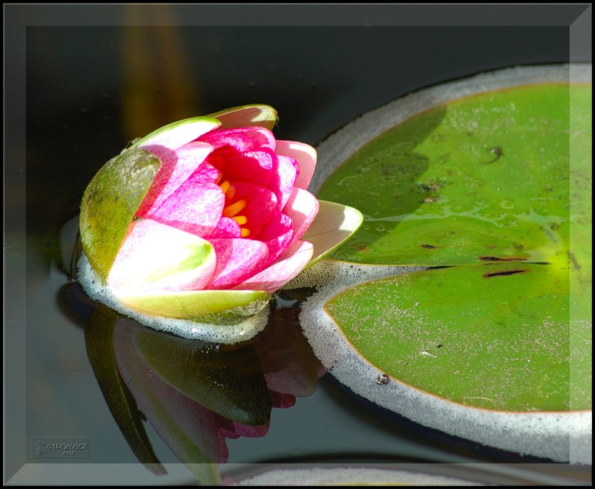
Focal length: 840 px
open gripper how much for the water lily flower? In millimetres, please. Number only. Answer: 85
